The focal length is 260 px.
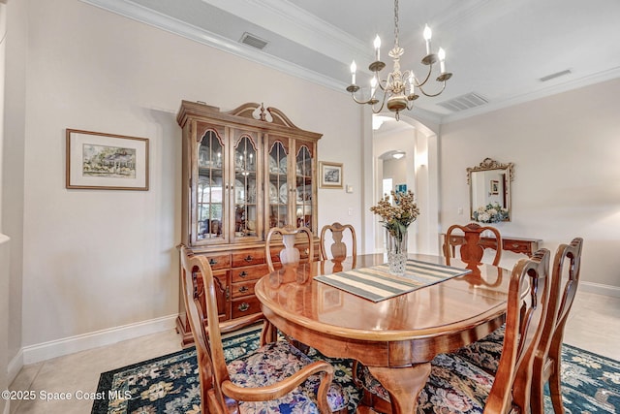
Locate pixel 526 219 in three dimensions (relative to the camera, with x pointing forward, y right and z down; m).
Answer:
(4.05, 3.42, 0.20)

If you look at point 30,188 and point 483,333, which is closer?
point 483,333

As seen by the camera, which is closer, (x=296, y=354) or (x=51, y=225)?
(x=296, y=354)

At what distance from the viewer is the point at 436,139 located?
16.9ft

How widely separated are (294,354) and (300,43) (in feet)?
9.83

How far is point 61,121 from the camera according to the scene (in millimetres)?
2094

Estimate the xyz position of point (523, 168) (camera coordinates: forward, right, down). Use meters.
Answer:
(4.09, 3.41, -0.62)

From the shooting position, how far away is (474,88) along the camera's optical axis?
3.90 meters

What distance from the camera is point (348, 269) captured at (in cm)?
183

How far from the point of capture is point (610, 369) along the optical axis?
1.86 m

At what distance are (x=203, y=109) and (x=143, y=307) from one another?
1.92 metres

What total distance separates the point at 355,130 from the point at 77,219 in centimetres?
344

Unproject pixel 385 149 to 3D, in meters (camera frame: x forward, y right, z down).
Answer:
(6.46, 1.89, -1.44)

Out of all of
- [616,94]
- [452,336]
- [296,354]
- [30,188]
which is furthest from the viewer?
[616,94]

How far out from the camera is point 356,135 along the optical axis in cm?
395

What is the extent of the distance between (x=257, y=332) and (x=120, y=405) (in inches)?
43.9

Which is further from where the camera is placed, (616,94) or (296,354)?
(616,94)

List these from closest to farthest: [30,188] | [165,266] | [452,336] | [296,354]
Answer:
[452,336] → [296,354] → [30,188] → [165,266]

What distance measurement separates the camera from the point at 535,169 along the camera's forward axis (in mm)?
3975

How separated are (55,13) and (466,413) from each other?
372 centimetres

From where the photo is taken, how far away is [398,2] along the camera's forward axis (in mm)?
2557

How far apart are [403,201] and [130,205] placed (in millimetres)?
2357

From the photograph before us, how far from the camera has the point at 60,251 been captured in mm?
2080
